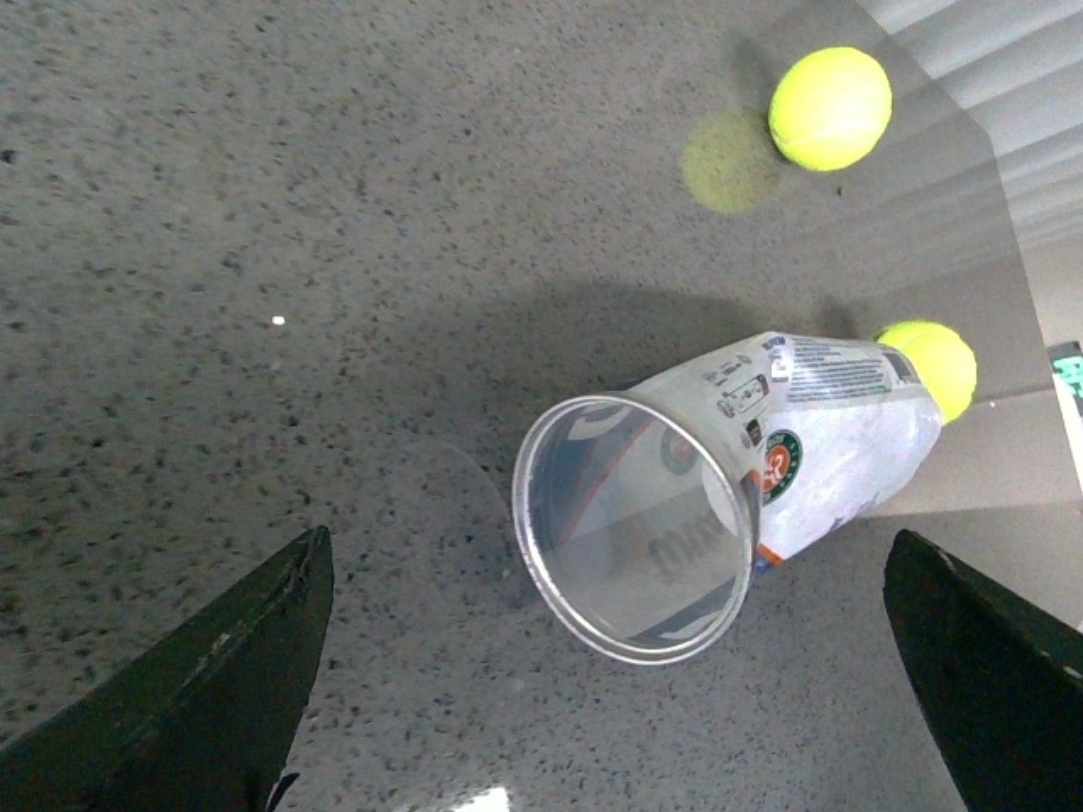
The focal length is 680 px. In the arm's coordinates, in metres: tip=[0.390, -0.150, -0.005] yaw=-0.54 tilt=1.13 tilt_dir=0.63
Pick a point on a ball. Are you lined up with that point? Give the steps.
Ball: pixel (830, 117)
Going straight down, the gripper lands at: (330, 625)
Offset right in the picture ~ 0.219 m
Offset up in the picture ~ 0.294 m
Picture right, in the arm's axes = (cos(yaw), sin(yaw)) = (cos(-0.54), sin(-0.54)) = (0.858, -0.514)
Picture up, in the arm's axes = (-sin(yaw), cos(yaw)) = (0.514, 0.858)
Move = offset right * picture right + offset up * picture up = 0.219 * (0.858, -0.514) + 0.294 * (0.514, 0.858) = (0.339, 0.140) m
New position = tip + move = (0.390, -0.150) + (0.339, 0.140) = (0.729, -0.010) m
Length of the move = sqrt(0.339**2 + 0.140**2) = 0.367 m
Lined up (within 0.02 m)? 0.367 >= 0.02, so no
